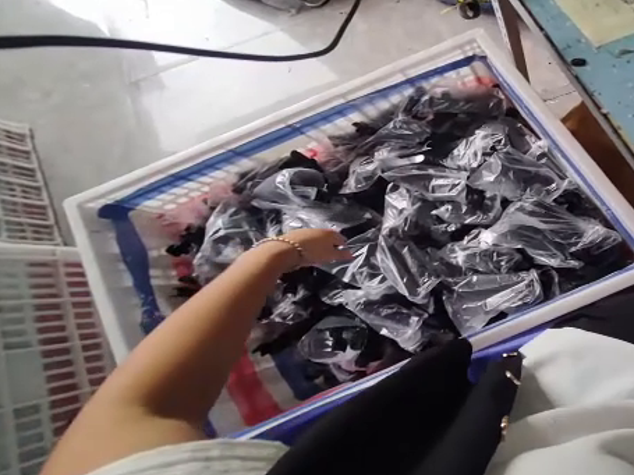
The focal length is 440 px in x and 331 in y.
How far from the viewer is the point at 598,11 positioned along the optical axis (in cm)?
36.7

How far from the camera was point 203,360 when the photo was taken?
1.404ft

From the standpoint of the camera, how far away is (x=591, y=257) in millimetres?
611

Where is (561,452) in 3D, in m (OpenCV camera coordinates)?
(0.131, 0.165, 0.239)

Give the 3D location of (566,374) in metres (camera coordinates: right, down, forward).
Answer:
(0.228, 0.182, 0.396)

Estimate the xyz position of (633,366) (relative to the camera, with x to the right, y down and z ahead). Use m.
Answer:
(0.289, 0.175, 0.369)

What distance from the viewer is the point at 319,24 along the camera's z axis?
139.9cm

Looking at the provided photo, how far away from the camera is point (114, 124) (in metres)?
1.81

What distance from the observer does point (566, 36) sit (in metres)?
0.38

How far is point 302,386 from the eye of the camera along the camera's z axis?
3.829ft

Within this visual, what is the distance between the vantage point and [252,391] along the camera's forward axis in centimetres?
102.9

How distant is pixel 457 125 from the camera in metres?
0.81
